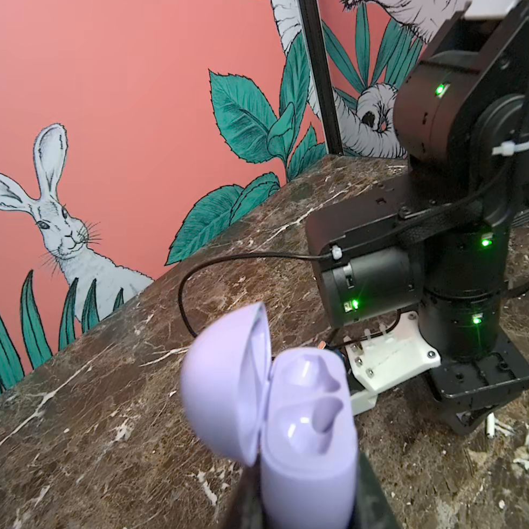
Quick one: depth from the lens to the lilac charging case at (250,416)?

7.4 centimetres

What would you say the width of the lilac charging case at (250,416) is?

2.9 centimetres

